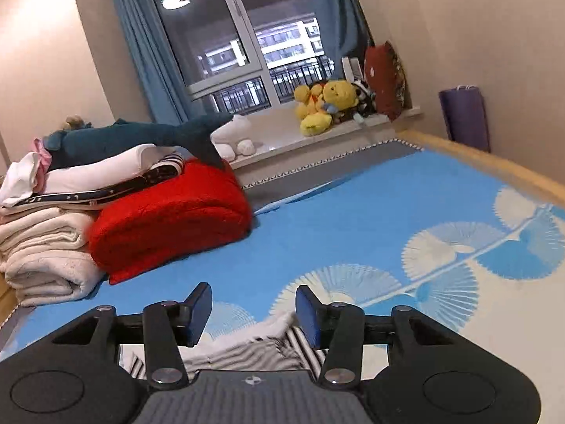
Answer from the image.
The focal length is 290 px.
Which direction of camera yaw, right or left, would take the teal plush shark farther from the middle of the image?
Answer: right
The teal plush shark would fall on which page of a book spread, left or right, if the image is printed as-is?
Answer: left
